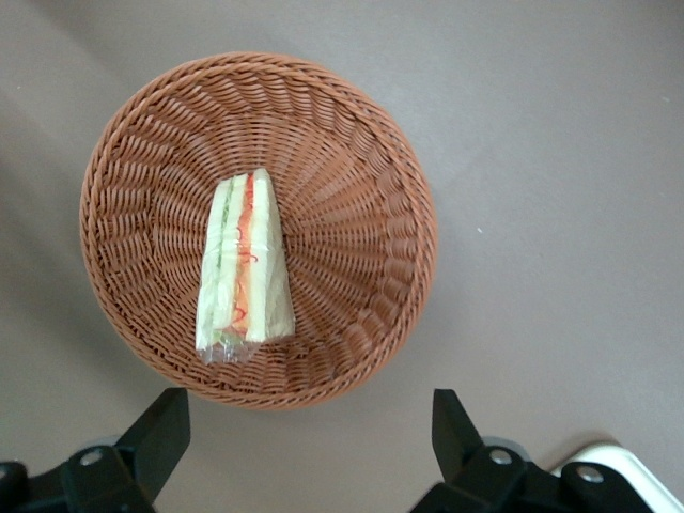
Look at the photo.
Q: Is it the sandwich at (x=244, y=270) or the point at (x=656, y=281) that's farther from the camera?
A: The point at (x=656, y=281).
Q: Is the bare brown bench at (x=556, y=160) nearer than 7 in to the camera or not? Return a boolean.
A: False
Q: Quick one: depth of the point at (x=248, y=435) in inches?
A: Roughly 17 in.
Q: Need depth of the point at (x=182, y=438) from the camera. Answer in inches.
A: Roughly 6 in.
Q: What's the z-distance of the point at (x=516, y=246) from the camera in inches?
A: Roughly 15 in.
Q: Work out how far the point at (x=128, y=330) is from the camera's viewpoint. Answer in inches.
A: Roughly 14 in.
